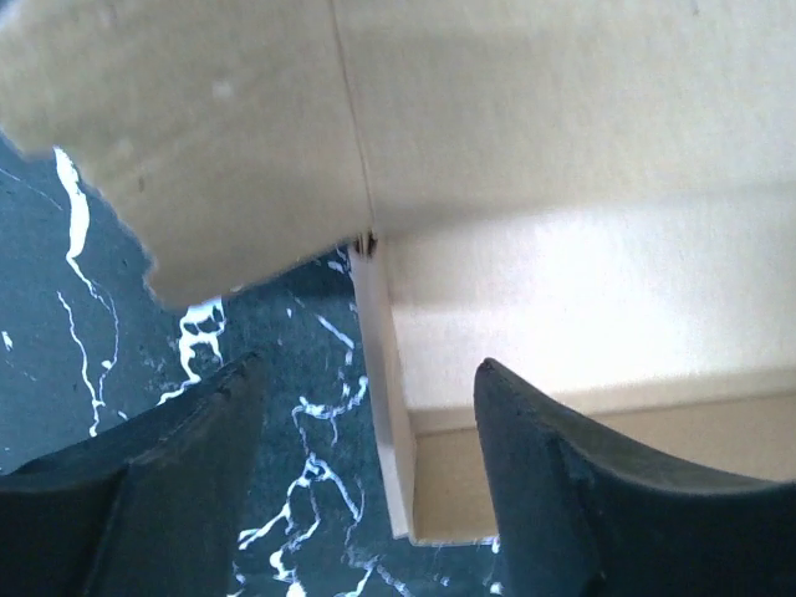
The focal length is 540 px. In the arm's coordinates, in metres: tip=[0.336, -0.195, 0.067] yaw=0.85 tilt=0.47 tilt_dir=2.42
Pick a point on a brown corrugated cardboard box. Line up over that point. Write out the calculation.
Brown corrugated cardboard box: at (615, 167)
Spot straight below the gripper: (369, 301)
Gap right in the picture ≈ 0.079 m
Gap up in the picture ≈ 0.047 m
Picture right, in the arm's axes = (cos(yaw), sin(yaw)) = (cos(0.85), sin(0.85)) = (0.660, 0.751)
Picture up, in the arm's axes = (-sin(yaw), cos(yaw)) = (-0.751, 0.660)
Move = gap right · picture right + gap up · picture up = 0.079 · (0.660, 0.751) + 0.047 · (-0.751, 0.660) = (0.017, 0.090) m
Target = tip + move = (0.336, -0.195) + (0.017, 0.090) = (0.353, -0.105) m
Length of the move = √(0.017² + 0.090²) = 0.092 m
Lined up before moving (within 0.02 m)? 0.092 ≥ 0.02, so no
